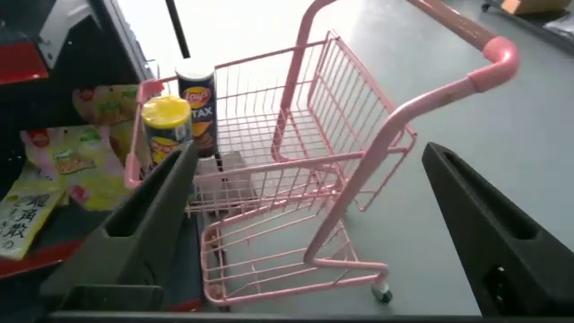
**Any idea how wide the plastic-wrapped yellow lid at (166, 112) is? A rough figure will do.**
It's about 65 millimetres across.

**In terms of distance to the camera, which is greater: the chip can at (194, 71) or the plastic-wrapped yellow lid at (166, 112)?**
The chip can is further away.

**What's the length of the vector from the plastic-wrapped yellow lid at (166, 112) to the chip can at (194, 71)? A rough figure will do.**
Approximately 137 millimetres.

